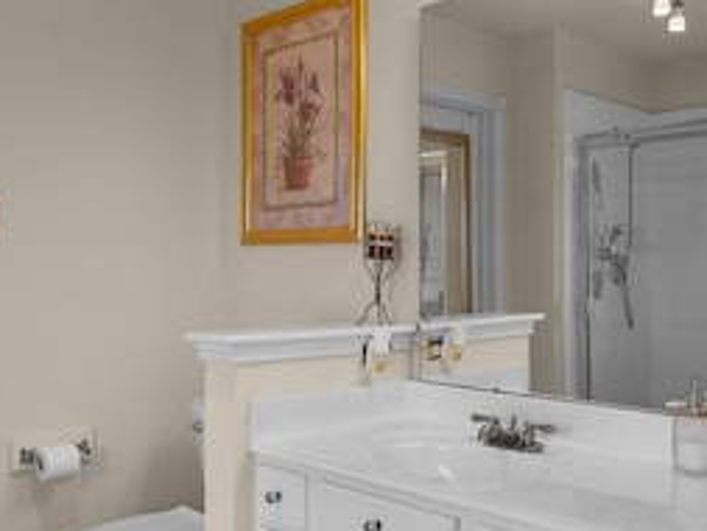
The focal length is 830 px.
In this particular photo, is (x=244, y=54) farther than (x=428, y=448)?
Yes

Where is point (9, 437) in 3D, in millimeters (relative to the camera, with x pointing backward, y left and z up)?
(-2853, 1129, -573)

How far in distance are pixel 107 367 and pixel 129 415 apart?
20 cm

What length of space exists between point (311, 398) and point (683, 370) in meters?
0.96

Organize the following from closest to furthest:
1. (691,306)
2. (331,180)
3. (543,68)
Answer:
(691,306), (543,68), (331,180)

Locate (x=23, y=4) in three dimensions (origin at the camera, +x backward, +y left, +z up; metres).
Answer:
(-2.92, 1.09, 0.88)

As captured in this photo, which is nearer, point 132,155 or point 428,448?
point 428,448

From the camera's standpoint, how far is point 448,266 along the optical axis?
246cm

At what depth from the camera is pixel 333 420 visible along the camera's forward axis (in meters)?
2.28

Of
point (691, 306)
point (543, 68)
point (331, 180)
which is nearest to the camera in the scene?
point (691, 306)

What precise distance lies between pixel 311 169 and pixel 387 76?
17.8 inches

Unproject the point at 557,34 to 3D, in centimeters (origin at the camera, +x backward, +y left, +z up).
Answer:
(-214, -53, 60)

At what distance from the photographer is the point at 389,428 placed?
2.31 metres

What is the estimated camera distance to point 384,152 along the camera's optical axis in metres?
2.67

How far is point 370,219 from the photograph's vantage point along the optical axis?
2.70 m

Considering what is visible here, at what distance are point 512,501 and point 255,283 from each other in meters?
1.82

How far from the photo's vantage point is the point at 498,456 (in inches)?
79.3

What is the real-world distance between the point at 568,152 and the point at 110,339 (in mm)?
1824

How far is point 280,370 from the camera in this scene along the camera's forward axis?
86.4 inches

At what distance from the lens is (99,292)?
3069mm

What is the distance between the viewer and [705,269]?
5.97ft

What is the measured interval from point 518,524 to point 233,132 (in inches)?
87.3

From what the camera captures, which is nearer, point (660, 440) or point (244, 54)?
point (660, 440)
